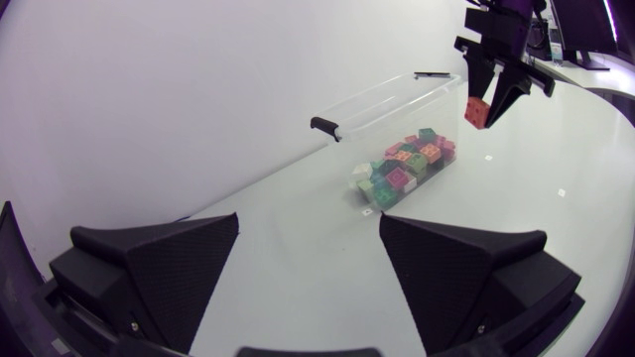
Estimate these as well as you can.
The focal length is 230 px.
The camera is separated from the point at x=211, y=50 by 0.564 metres.
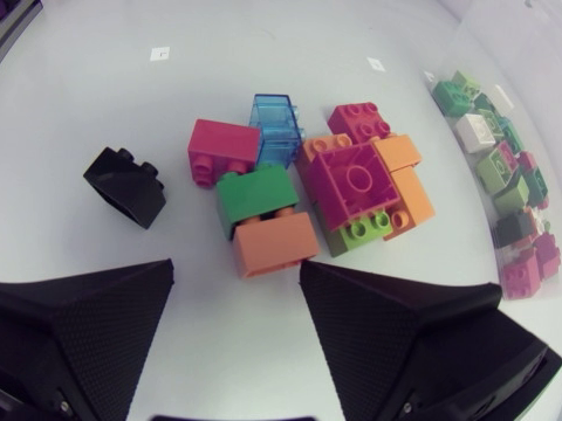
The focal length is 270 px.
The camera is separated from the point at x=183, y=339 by 0.111 metres.
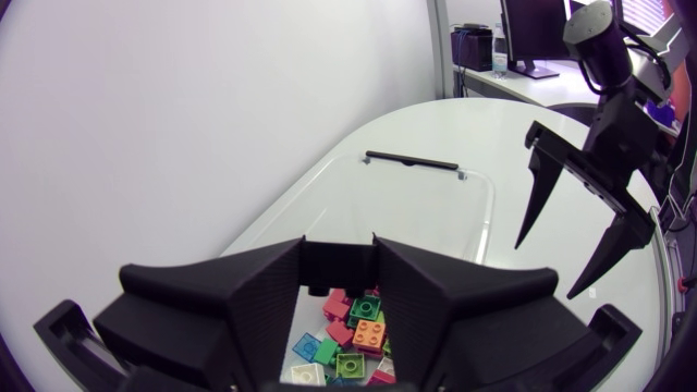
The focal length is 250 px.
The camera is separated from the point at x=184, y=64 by 0.338 metres.
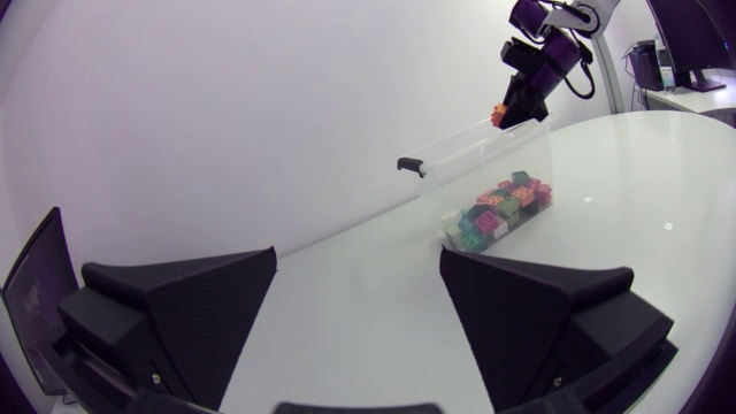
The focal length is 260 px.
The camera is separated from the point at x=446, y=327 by 0.286 metres.
